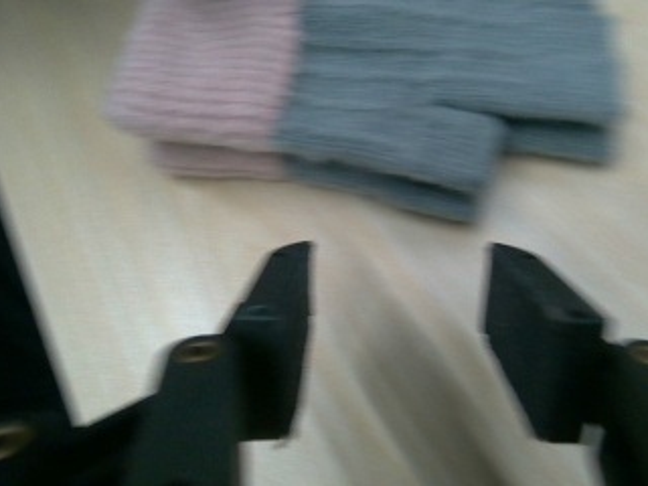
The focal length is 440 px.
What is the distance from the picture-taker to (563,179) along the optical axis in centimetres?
13.4

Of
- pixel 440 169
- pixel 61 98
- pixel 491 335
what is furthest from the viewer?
pixel 61 98

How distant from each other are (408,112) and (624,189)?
0.234ft

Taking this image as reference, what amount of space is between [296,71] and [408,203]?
2.41 inches

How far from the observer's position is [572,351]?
0.215ft

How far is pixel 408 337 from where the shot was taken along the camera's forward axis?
0.410ft

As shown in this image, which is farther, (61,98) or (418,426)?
(61,98)

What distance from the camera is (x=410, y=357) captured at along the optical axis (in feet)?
0.402

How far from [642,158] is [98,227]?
0.186 meters

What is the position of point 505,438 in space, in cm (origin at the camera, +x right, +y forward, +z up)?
(4.7, 10.9, -5.0)

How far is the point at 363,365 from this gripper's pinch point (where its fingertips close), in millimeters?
32

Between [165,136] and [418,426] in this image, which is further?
[165,136]

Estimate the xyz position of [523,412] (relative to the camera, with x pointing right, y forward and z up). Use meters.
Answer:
(0.036, 0.078, -0.031)

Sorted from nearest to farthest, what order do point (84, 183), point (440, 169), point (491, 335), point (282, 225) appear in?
point (491, 335)
point (440, 169)
point (282, 225)
point (84, 183)

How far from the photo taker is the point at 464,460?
0.359ft

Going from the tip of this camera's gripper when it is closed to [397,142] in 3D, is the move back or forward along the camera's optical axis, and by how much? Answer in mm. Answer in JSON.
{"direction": "forward", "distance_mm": 25}

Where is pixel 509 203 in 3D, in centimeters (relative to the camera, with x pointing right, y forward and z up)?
(5.9, 13.5, 1.2)

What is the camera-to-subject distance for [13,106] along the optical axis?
20.3 centimetres

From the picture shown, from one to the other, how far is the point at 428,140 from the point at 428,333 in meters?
0.058

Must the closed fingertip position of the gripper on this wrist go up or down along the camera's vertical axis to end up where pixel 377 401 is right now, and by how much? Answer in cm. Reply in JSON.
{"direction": "down", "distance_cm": 3.7}

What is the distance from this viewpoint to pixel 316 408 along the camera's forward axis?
0.123 m

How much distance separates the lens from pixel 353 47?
6.12 inches

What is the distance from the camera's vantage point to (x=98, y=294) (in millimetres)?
154

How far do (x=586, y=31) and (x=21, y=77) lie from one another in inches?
9.38

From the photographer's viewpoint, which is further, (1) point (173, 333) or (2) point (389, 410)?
(1) point (173, 333)

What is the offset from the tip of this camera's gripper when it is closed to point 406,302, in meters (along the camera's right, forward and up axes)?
(0.007, 0.018, -0.011)
